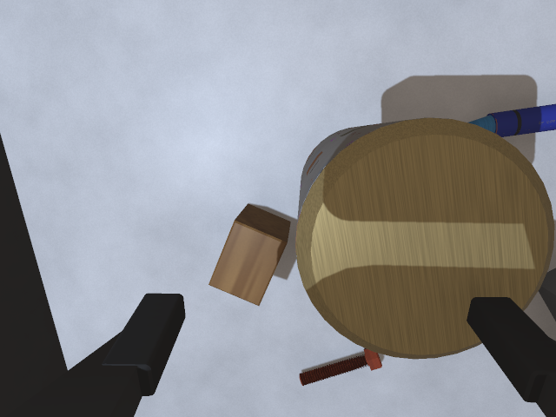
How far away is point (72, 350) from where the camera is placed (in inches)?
9.72

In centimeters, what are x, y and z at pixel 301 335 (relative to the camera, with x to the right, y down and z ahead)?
(1.5, 8.2, 23.2)

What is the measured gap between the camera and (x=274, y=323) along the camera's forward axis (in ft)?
0.76

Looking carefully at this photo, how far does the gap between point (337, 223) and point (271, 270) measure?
92 mm

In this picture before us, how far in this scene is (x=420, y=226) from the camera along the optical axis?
0.09 meters

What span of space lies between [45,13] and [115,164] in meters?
0.09

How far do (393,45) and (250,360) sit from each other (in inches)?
8.26

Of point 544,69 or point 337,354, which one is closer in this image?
point 544,69

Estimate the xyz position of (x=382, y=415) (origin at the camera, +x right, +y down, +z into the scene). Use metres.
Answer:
(0.070, 0.139, 0.239)

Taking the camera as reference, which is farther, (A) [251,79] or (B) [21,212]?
(B) [21,212]

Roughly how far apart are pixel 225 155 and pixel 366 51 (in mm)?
97

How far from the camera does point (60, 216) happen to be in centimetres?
22.7

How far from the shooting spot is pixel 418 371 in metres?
0.23

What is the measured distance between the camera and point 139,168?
21.7 centimetres

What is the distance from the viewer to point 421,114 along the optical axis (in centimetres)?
19.9

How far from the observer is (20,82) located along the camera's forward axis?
0.694 ft

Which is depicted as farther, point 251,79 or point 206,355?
point 206,355
